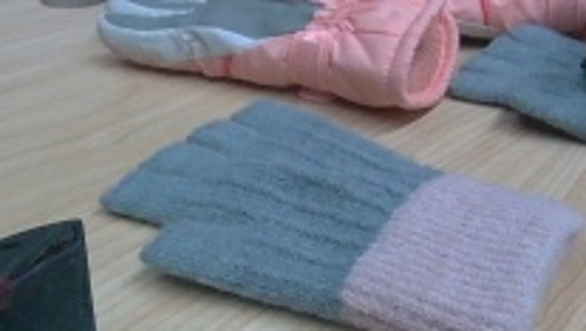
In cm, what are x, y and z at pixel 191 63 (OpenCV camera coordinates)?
(-5.3, -5.2, 33.3)

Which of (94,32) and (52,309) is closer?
(52,309)

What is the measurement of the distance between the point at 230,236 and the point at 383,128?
11.9cm

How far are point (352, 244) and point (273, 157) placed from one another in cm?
6.1

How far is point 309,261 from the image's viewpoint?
0.184 meters

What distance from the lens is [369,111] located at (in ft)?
1.009

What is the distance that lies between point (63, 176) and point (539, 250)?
0.183 meters

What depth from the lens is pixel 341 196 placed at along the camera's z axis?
0.212m

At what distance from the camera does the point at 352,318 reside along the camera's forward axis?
0.564 ft

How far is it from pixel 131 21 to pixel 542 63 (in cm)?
22.3

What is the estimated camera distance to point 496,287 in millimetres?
164

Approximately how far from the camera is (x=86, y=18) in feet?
1.428

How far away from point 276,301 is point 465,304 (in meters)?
0.055

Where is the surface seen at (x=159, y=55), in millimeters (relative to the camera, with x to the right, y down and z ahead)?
(-69, -57, 335)

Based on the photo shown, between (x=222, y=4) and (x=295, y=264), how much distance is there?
0.197 m

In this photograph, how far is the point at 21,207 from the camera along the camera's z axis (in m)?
0.234

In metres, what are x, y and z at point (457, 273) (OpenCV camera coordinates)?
(0.047, 0.031, 0.171)

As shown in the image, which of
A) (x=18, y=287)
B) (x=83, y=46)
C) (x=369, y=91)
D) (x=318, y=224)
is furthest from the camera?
(x=83, y=46)

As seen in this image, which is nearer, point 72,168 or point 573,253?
point 573,253

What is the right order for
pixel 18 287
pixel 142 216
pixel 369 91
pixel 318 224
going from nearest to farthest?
pixel 18 287
pixel 318 224
pixel 142 216
pixel 369 91

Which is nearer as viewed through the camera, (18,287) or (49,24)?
(18,287)

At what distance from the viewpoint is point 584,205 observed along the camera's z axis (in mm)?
234

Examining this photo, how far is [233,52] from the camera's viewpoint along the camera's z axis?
12.44 inches
